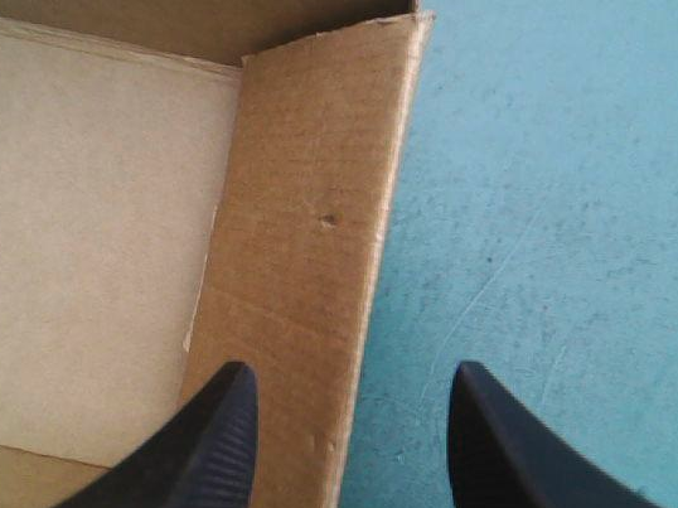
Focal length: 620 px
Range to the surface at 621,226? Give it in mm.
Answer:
268
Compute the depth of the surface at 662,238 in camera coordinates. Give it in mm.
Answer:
268
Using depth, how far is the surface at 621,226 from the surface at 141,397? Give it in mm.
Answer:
216
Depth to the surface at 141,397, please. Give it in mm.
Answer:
264
